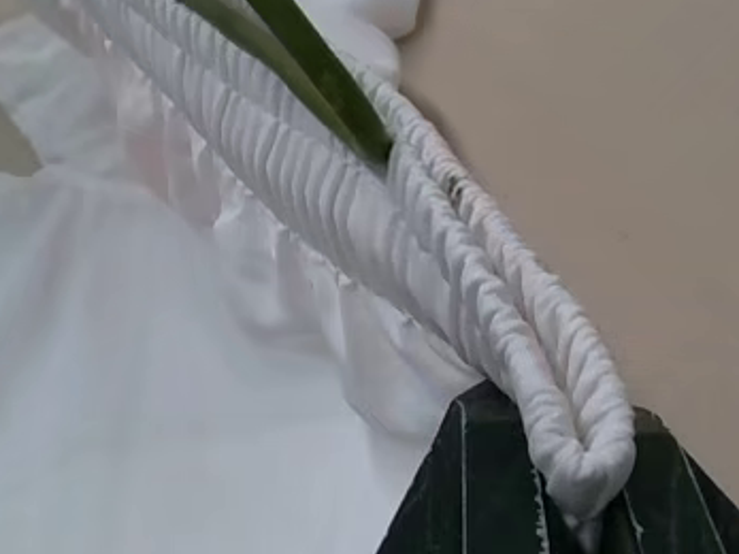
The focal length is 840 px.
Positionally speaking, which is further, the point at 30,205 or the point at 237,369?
the point at 30,205

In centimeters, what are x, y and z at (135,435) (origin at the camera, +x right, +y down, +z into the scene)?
(-6.5, 4.5, 24.1)

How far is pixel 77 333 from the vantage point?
280 millimetres

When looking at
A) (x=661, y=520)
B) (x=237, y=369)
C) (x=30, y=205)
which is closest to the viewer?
(x=661, y=520)

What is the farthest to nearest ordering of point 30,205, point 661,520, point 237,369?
1. point 30,205
2. point 237,369
3. point 661,520

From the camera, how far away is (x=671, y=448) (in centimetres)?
6.8

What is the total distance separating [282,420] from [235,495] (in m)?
0.022

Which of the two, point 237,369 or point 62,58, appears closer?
point 237,369

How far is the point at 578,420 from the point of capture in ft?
0.229

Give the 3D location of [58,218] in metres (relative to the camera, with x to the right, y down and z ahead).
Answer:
(-0.106, -0.019, 0.308)

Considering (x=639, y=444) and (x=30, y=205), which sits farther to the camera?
(x=30, y=205)

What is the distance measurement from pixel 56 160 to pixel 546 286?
10.78 inches

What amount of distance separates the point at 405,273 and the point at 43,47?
0.300 metres

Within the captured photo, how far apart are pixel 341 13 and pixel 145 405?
14.7 cm

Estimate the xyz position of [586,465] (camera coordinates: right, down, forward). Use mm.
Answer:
(17, 15, 64)

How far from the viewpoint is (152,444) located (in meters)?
0.234

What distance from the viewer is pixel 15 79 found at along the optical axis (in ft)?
1.139

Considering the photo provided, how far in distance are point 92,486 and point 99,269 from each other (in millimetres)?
68

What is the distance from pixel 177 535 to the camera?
228mm

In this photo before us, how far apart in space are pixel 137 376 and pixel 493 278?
183 millimetres

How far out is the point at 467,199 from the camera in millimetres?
90

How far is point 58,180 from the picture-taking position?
0.315m

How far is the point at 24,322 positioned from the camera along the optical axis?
1.019 ft
